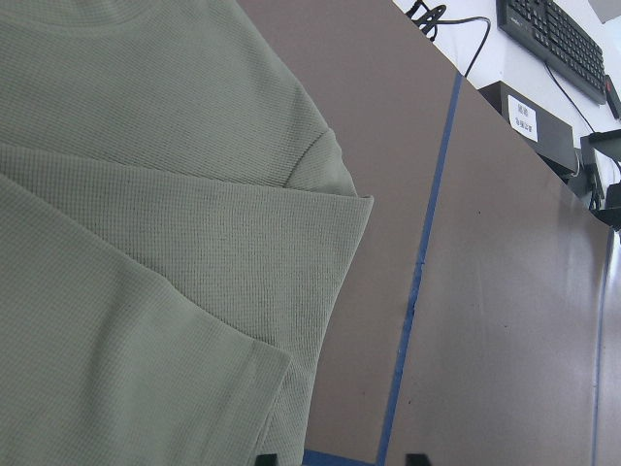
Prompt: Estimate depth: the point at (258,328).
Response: about 28.8 centimeters

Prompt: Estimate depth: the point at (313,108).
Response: about 33.1 centimeters

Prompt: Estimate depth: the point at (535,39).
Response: about 78.4 centimeters

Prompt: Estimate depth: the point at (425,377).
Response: about 39.4 centimeters

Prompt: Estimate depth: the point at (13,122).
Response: about 22.3 centimeters

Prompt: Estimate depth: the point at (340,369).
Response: about 33.6 centimeters

